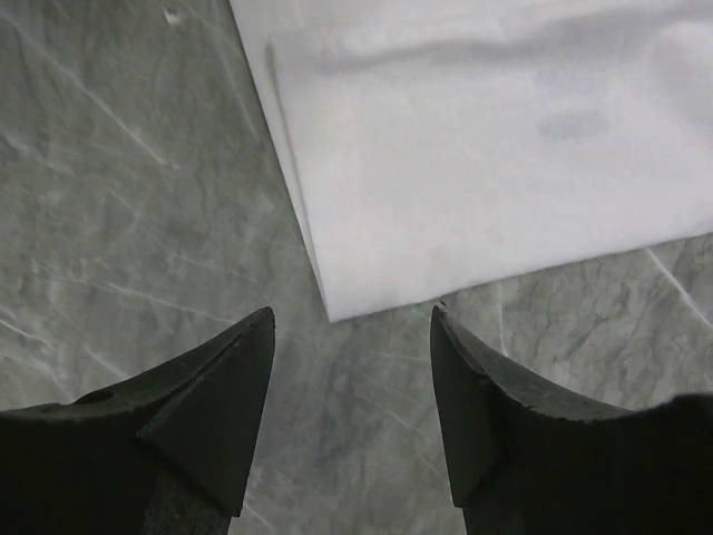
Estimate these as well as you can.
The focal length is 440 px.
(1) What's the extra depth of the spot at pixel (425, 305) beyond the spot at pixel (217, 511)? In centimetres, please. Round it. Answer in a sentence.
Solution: It's 11 cm deeper.
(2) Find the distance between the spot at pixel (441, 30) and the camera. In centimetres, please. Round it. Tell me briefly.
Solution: Maybe 17 cm.
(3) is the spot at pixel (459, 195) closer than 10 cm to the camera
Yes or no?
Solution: No.
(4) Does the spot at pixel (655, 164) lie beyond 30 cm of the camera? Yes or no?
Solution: No.
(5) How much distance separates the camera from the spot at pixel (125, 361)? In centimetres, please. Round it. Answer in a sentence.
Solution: I'd say 20 cm.
